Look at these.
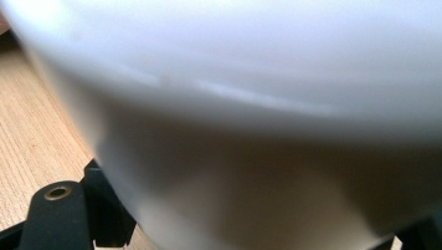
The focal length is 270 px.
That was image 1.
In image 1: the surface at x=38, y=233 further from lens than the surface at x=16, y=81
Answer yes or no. no
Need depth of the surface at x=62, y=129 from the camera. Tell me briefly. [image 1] It's roughly 0.153 m from the lens.
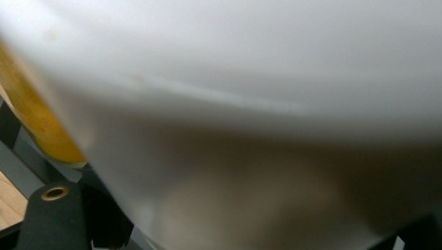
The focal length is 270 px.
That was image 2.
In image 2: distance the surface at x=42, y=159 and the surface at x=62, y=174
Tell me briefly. Just about 0.018 m.
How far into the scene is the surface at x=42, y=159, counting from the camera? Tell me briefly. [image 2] It's roughly 0.167 m from the lens.
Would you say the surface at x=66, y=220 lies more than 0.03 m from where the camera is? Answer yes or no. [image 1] yes
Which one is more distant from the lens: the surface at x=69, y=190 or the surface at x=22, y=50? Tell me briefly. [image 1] It would be the surface at x=22, y=50.
